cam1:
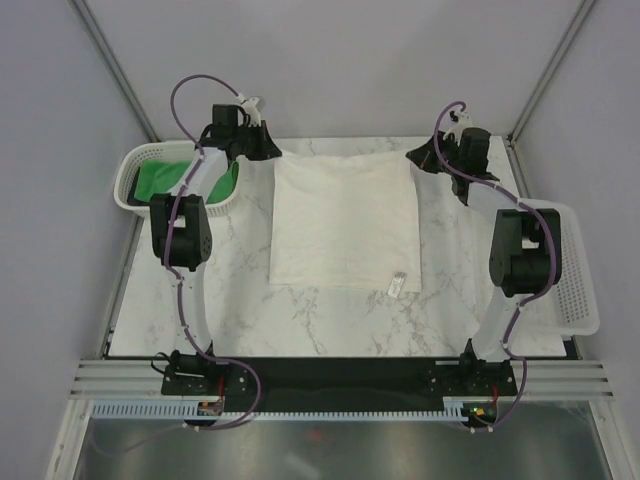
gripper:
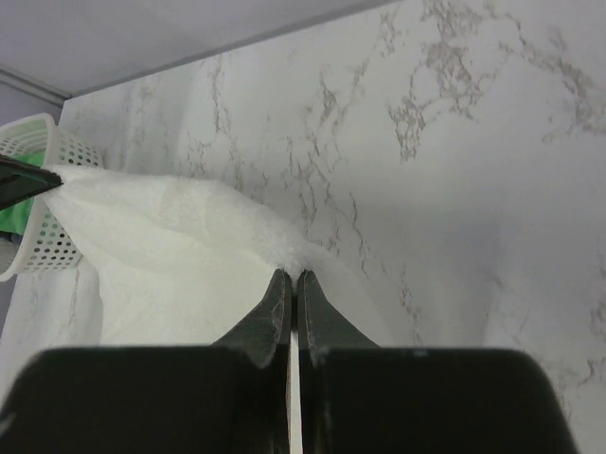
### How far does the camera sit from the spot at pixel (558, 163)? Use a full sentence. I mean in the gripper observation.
The depth of the spot at pixel (558, 163) is 21.3 cm.

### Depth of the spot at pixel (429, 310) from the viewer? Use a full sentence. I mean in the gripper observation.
From the lens, the spot at pixel (429, 310) is about 23.9 cm away.

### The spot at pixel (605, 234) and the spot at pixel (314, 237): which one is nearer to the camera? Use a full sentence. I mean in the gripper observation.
Comparing the spot at pixel (605, 234) and the spot at pixel (314, 237), the smaller distance from the camera belongs to the spot at pixel (605, 234).

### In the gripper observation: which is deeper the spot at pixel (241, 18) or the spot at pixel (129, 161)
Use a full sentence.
Of the spot at pixel (241, 18) and the spot at pixel (129, 161), the one with the larger depth is the spot at pixel (129, 161).

